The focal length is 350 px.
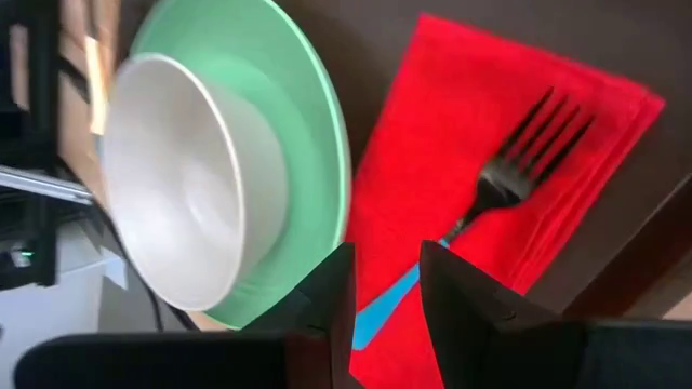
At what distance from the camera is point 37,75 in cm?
48.0

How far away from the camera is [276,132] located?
25.5cm

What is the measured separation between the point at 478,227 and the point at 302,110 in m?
0.135

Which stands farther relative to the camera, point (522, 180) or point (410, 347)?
point (410, 347)

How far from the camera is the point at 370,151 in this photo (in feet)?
0.705

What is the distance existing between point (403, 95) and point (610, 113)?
9.7 cm

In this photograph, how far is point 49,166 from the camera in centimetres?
53.6

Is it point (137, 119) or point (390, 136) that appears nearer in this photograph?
point (390, 136)

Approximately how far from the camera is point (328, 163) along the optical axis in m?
0.227

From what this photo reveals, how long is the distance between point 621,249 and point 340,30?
0.193 m

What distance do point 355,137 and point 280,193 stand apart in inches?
2.50

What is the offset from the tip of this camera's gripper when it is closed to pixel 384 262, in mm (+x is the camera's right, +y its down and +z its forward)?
(10, 24, 113)

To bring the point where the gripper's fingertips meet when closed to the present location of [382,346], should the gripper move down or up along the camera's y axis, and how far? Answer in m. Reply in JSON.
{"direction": "down", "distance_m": 0.082}

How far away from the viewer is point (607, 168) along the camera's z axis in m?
0.150

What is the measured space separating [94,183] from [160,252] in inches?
11.57

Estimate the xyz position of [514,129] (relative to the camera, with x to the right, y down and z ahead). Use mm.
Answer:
(77, -32, 167)

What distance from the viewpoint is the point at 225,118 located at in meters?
0.191

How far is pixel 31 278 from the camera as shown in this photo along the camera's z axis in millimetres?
625

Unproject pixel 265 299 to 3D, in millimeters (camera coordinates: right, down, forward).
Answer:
(-71, 85, 284)

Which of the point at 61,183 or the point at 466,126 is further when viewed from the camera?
the point at 61,183

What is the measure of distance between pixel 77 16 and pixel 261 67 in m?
0.340

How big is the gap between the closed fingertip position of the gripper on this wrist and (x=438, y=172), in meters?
0.097

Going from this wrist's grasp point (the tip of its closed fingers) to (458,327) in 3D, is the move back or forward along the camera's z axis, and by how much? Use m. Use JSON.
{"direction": "back", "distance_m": 0.037}

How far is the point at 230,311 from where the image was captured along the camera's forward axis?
290mm

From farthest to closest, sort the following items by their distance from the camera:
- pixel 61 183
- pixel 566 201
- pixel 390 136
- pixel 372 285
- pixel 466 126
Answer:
pixel 61 183 > pixel 372 285 > pixel 390 136 > pixel 466 126 > pixel 566 201

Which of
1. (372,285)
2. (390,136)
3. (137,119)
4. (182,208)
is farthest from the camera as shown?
(182,208)

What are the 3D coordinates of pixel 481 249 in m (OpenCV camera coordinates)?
(0.068, 0.029, 0.186)
